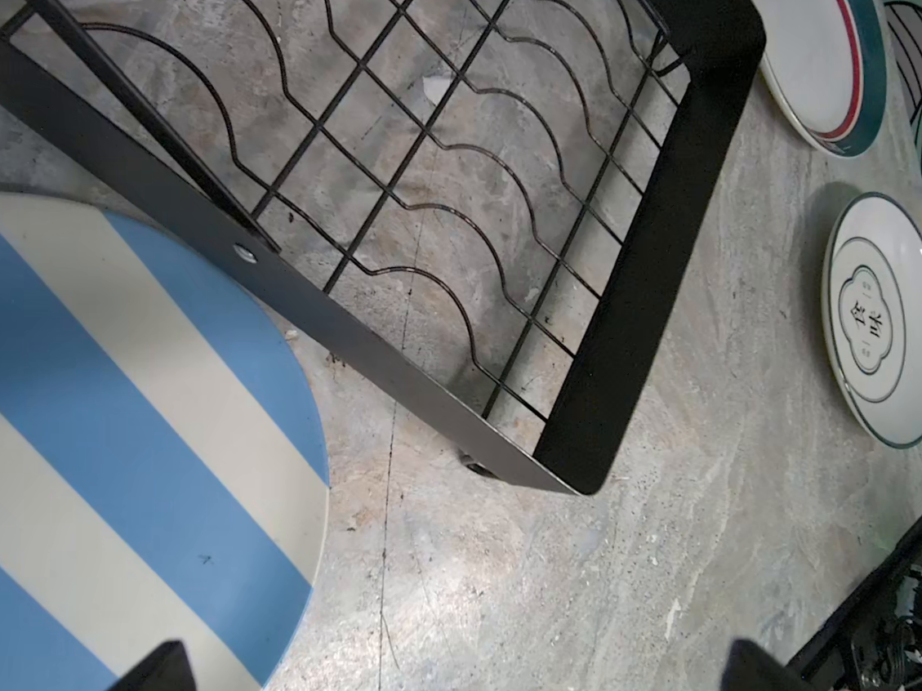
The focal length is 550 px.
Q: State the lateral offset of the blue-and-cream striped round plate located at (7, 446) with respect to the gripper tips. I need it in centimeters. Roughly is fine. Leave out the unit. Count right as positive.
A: -15
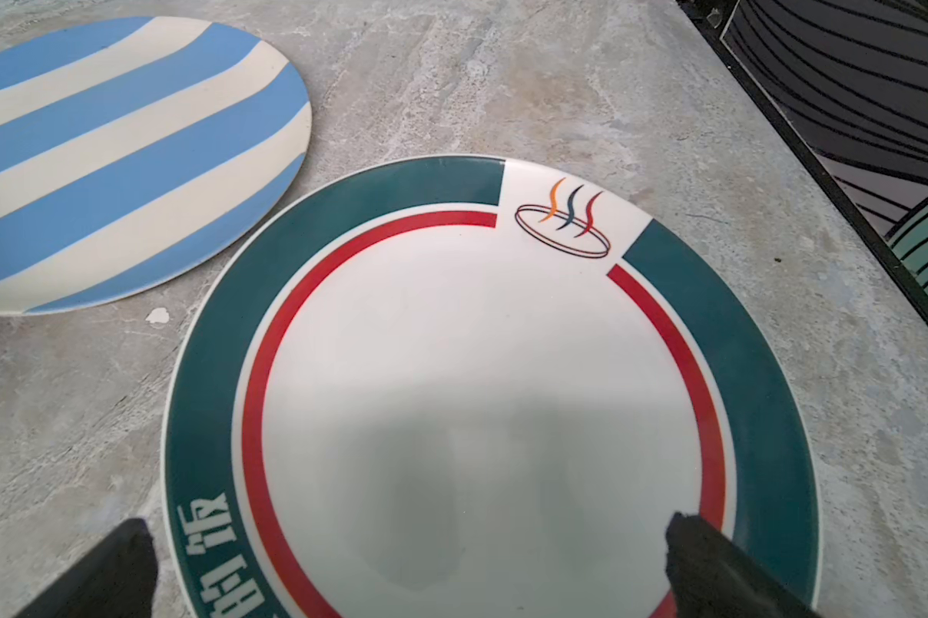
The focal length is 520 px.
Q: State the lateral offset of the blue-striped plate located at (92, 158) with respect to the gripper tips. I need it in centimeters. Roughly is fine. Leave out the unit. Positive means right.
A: -15
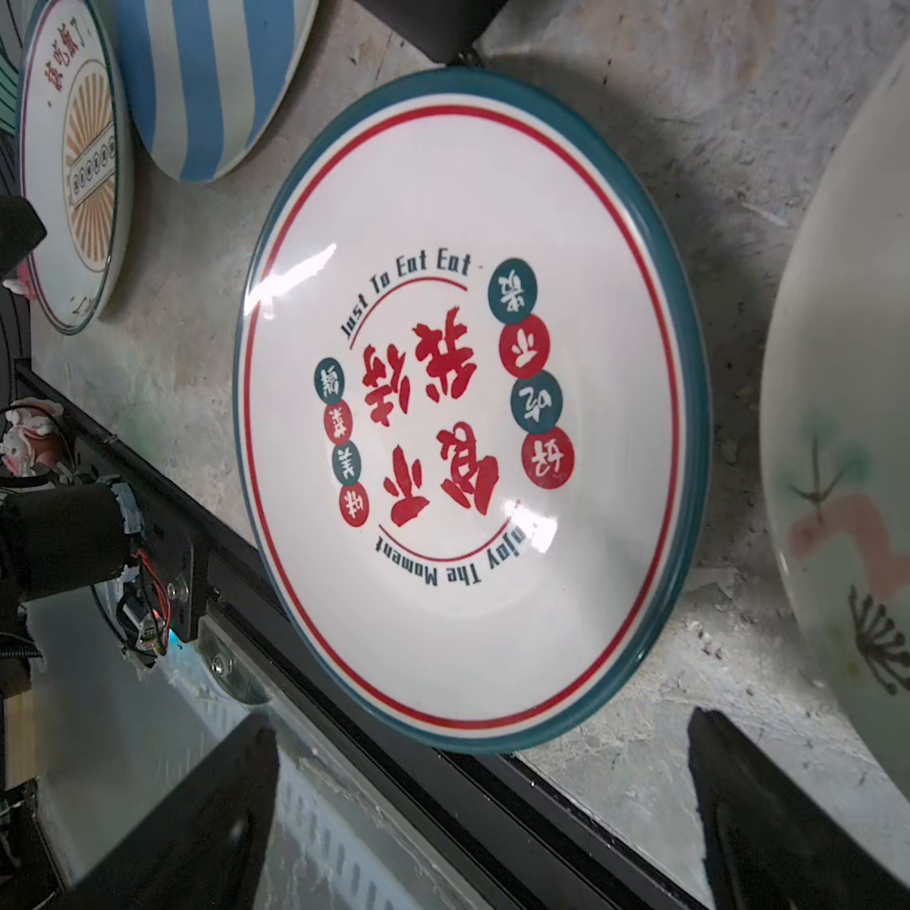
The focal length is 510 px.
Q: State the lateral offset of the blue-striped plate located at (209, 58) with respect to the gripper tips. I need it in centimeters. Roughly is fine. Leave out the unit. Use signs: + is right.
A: -13
